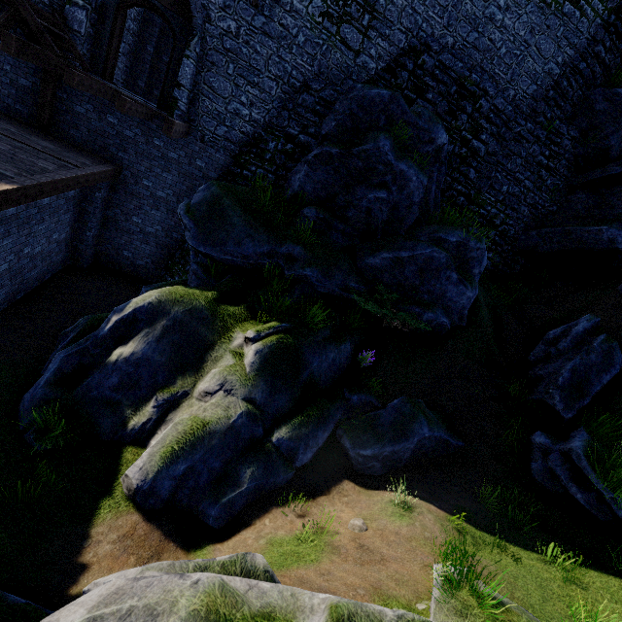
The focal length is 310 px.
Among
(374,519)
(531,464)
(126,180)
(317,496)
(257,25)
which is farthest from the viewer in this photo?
(126,180)

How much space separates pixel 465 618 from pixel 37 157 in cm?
1244

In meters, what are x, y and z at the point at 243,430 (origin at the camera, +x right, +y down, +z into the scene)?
(-1.38, 2.43, 6.36)

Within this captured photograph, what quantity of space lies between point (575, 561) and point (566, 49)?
57.0 feet

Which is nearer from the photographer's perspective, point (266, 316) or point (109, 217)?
point (266, 316)

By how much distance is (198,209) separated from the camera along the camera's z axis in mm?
8711

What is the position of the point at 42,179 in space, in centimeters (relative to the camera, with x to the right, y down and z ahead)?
(-589, -289, 682)

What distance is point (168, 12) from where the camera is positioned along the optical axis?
33.8 ft

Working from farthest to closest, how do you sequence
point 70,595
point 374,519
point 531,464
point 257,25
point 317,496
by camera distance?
point 257,25, point 531,464, point 317,496, point 374,519, point 70,595

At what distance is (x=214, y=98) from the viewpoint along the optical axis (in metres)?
11.0

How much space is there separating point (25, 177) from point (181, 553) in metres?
7.99

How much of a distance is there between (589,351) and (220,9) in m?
16.0

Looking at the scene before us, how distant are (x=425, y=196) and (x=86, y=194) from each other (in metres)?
12.2

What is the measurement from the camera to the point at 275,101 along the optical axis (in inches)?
448

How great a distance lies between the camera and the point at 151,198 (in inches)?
471

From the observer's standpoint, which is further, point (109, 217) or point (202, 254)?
point (109, 217)

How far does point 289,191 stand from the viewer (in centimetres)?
1055

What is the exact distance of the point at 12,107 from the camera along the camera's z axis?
9.99 meters

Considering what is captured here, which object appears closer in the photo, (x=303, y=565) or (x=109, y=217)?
(x=303, y=565)

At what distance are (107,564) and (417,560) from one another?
4.74 m

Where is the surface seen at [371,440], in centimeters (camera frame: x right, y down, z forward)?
(149, 319, 764)

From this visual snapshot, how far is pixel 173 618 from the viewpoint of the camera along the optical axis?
2244 mm

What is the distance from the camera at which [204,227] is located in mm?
8414
